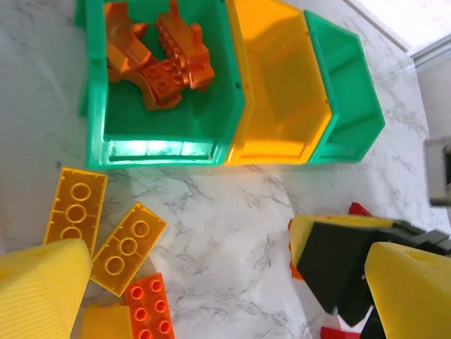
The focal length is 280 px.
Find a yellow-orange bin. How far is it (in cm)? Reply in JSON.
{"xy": [287, 114], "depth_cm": 34.5}
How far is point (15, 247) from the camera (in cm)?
18.8
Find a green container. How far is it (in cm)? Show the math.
Location: (356, 123)
Edge pixels: (343, 29), (347, 162)
Span in the image = √((347 − 343)² + (162 − 29)²) = 133 px
True span ≈ 18.2 cm
Depth = focal length × true span / span in the image = 280 × 18.2 / 133 = 38.3 cm
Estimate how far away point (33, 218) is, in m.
0.198
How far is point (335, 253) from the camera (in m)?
0.167
